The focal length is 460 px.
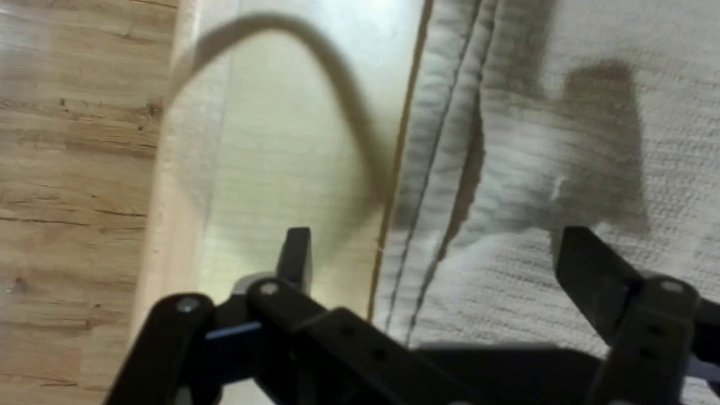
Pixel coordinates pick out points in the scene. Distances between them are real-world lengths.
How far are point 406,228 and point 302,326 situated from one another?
82 mm

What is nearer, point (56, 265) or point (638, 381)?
point (638, 381)

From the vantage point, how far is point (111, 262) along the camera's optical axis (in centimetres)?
88.8

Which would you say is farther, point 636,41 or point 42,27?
point 42,27

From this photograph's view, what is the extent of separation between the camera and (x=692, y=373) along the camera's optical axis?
0.118 m

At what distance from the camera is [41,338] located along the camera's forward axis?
0.878 m

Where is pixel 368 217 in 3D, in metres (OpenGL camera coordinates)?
(0.003, -0.005, -0.167)

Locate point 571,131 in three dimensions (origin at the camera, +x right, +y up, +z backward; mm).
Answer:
(76, 26, -167)

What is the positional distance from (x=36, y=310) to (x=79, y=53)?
19.74 inches

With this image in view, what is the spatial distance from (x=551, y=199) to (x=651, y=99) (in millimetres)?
52

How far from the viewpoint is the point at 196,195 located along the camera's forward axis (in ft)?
0.521

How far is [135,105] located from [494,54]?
34.51 inches

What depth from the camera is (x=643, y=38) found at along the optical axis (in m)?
0.168

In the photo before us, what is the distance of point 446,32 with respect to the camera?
0.167 meters

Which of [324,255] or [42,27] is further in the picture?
[42,27]

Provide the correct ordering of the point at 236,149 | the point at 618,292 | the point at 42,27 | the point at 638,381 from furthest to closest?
the point at 42,27 → the point at 236,149 → the point at 618,292 → the point at 638,381

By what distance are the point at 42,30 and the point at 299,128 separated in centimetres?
95.8

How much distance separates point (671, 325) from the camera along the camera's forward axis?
0.096 m

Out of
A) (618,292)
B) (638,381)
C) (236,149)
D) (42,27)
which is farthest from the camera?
(42,27)

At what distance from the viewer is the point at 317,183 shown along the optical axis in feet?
0.539

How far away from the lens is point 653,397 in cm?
7.4

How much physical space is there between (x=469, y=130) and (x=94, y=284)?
924mm

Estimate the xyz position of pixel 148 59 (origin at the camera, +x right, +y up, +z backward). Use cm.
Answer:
(-41.0, 27.8, -88.4)
